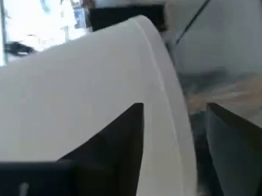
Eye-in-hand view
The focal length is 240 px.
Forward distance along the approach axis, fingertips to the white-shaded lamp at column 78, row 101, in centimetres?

11.5 centimetres

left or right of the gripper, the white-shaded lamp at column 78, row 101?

left

